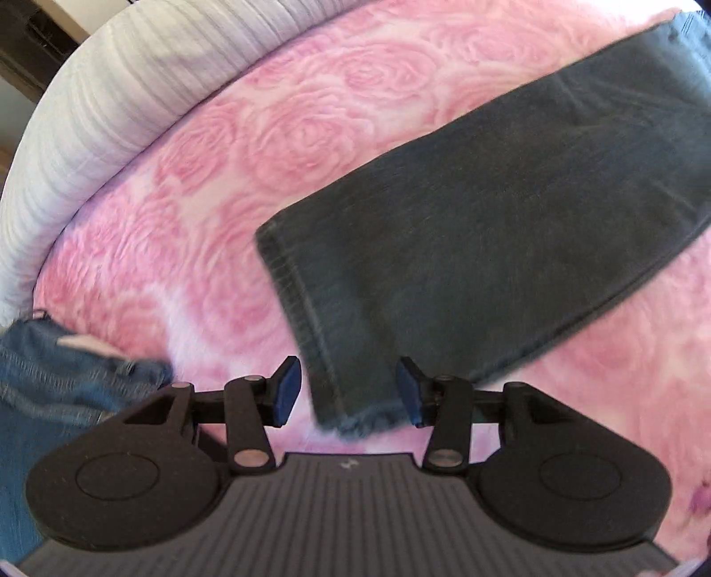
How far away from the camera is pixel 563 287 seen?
0.572 feet

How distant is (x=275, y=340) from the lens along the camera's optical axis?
0.22m

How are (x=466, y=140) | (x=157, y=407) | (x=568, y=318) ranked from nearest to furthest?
(x=157, y=407) → (x=568, y=318) → (x=466, y=140)

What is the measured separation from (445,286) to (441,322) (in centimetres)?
2.2

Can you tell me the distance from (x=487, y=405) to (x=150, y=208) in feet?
1.17

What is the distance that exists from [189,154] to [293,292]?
221 mm

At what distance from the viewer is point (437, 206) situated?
0.696ft

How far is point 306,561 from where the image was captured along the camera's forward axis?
0.118 feet

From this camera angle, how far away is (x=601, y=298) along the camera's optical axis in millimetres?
164

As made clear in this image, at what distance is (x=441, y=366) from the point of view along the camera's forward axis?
183 mm

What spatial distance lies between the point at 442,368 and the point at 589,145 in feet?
0.68

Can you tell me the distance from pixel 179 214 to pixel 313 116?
0.16 meters

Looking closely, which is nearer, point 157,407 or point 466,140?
point 157,407

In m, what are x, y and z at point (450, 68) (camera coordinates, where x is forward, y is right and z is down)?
(0.250, 0.091, -0.208)

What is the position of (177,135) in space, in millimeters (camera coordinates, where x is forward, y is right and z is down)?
(313, -203, -179)

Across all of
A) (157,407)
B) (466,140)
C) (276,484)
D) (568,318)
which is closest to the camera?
(276,484)

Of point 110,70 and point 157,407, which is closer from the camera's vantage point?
point 157,407

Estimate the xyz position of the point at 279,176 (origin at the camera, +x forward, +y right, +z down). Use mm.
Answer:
(262, -62, -95)

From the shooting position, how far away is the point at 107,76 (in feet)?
0.78

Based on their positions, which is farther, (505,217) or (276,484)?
(505,217)

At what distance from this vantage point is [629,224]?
16.8 cm

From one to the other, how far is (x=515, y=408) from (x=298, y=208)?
7.97 inches

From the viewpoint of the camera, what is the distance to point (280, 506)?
0.05 meters
